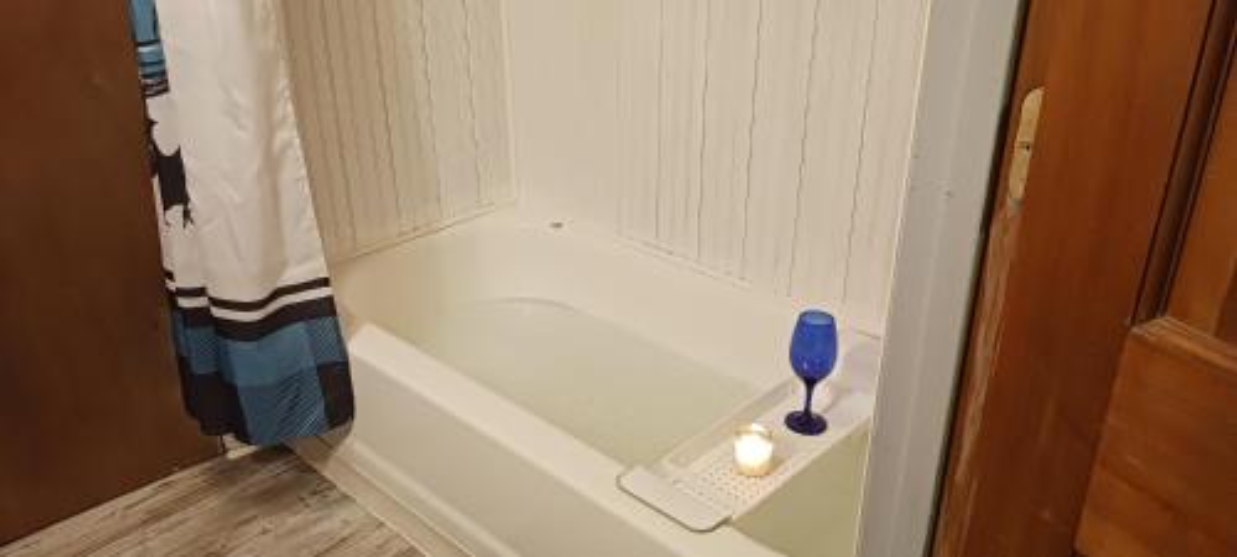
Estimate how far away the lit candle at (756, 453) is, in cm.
164.1
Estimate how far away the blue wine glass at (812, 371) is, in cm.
172.1
